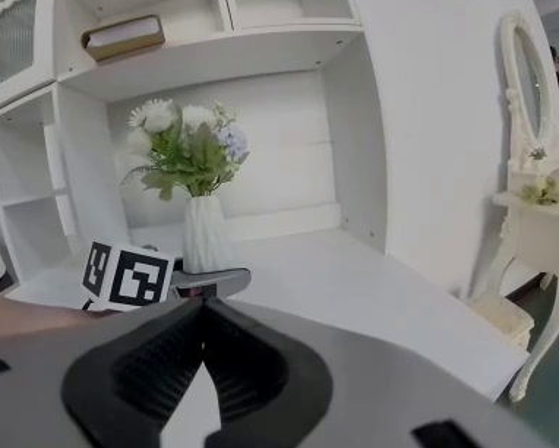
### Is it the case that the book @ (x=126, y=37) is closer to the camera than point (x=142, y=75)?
Yep.

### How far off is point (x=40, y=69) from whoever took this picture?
0.218 m.

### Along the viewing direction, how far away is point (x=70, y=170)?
0.325 m.

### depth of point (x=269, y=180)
0.694 m.

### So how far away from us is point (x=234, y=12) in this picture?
0.321 m.

